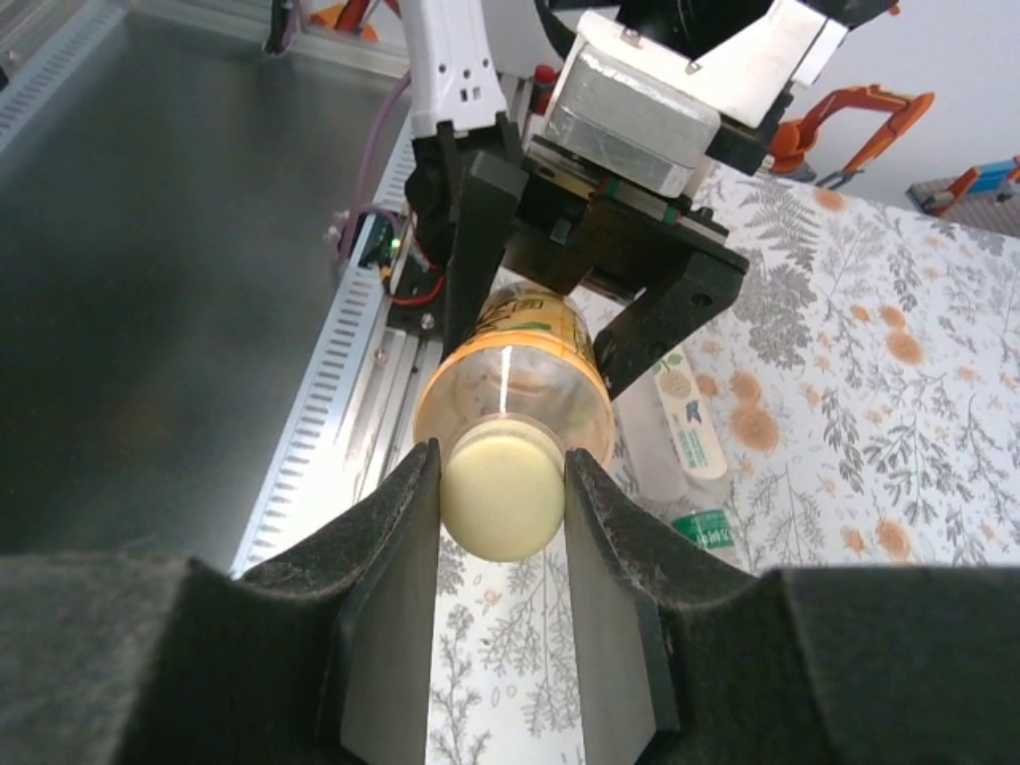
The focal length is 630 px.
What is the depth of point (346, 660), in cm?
6.2
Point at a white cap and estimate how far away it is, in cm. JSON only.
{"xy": [501, 486], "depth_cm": 13.9}
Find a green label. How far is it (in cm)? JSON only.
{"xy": [706, 529], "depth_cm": 45.1}
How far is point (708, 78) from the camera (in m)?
0.164
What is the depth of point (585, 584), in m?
0.110
